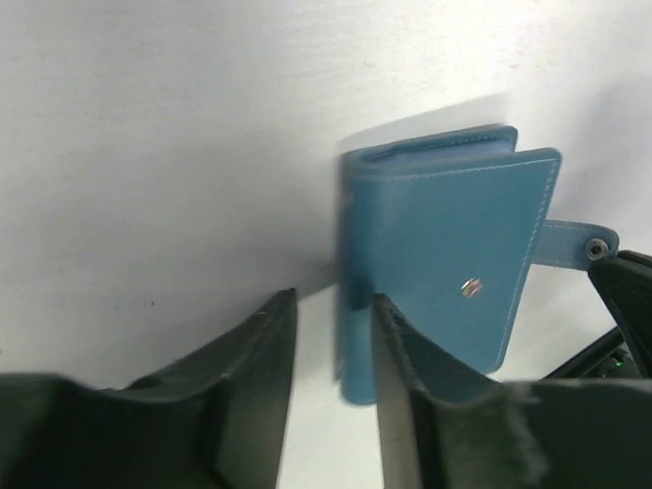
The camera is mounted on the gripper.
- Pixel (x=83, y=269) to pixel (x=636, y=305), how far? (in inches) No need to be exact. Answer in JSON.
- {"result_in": 8}
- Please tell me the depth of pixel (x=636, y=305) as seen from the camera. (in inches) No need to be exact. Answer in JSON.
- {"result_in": 7}
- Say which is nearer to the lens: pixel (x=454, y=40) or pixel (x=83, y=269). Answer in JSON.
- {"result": "pixel (x=83, y=269)"}
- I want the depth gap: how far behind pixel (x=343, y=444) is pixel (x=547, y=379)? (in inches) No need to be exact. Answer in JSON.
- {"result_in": 5}
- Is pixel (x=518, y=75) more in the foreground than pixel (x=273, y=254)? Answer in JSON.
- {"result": false}
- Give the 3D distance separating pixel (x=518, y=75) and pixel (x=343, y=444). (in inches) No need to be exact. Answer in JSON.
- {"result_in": 7}
